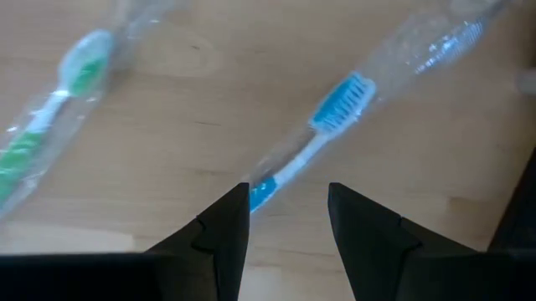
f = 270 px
The distance separating the plastic-wrapped blue toothbrush @ [440, 33] from the fingertips is 0.095 metres.
The green toothbrush @ [82, 68] is positioned to the gripper's left.
Depth-wise, along the approach, the green toothbrush @ [82, 68] lies in front of the fingers by 0.029 metres.
